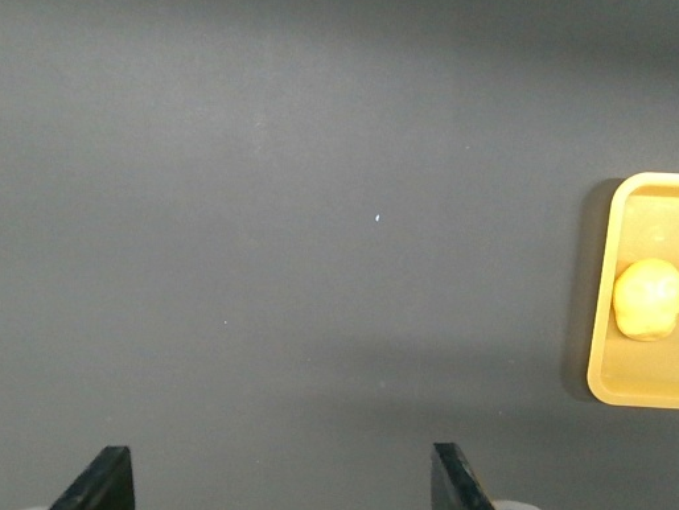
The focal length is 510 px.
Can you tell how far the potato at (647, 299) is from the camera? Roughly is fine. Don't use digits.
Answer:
Fifty-six centimetres
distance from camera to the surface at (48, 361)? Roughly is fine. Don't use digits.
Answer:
Sixty-one centimetres
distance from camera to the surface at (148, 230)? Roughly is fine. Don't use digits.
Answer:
Sixty centimetres
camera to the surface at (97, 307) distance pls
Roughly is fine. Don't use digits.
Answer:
Sixty-one centimetres
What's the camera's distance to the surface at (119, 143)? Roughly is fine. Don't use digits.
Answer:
Fifty-nine centimetres
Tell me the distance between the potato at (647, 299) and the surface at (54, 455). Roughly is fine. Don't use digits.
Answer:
Seventy-three centimetres
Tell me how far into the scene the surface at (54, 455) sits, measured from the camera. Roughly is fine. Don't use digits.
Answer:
Sixty-three centimetres
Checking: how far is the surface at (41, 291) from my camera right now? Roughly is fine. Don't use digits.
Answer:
Sixty centimetres
